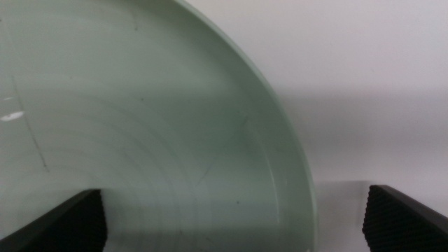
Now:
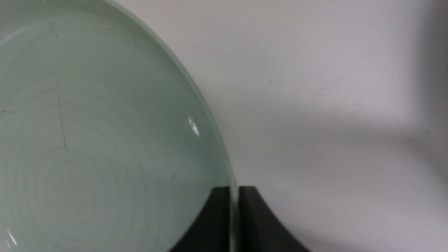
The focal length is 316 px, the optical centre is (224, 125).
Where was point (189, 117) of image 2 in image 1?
moved
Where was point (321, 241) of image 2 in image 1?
out of view
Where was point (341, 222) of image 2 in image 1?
out of view
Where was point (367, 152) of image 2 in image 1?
out of view
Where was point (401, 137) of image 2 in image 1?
out of view
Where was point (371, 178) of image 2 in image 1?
out of view
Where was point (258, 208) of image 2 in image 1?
on the gripper
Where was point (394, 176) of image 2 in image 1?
out of view
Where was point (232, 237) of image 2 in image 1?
on the gripper
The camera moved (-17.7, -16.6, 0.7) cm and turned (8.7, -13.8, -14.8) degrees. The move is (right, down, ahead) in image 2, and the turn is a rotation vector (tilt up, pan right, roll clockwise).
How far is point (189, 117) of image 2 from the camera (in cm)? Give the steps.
Match in image 1: it moved, so can't triangulate
Estimated depth ≈ 13.6 cm
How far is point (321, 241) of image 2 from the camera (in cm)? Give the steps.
Match in image 1: out of view, so can't triangulate
Estimated depth ≈ 14.9 cm
